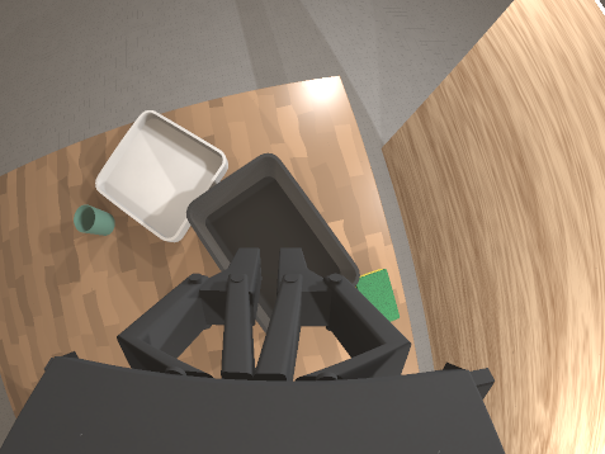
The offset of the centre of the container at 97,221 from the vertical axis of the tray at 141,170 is 14.0 centimetres.
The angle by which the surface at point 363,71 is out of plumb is 90°.
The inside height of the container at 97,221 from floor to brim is 6.8 centimetres.
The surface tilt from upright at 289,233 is 90°.
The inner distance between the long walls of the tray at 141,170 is 16.6 centimetres.
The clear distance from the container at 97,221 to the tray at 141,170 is 2.2 centimetres.
